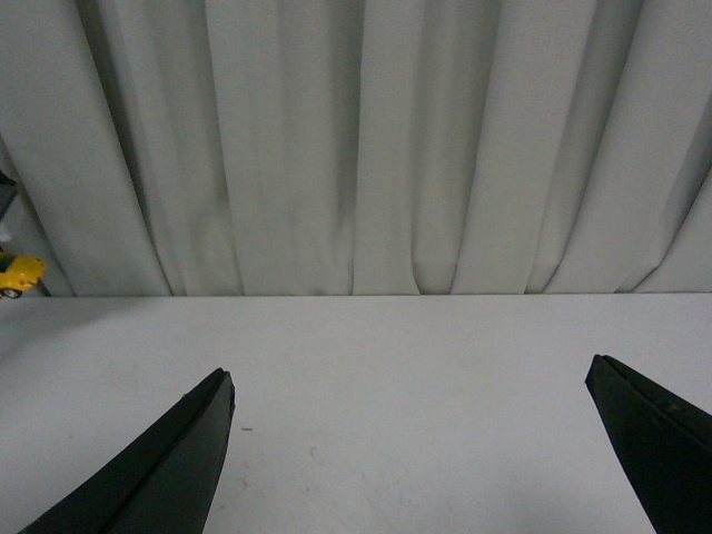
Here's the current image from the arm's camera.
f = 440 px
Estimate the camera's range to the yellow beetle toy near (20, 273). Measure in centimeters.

43.4cm

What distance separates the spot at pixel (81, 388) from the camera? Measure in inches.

17.5in

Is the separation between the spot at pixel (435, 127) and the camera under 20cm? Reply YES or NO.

NO

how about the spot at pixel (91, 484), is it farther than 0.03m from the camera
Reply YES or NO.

YES

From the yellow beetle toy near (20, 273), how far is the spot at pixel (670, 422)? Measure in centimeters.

52.7cm

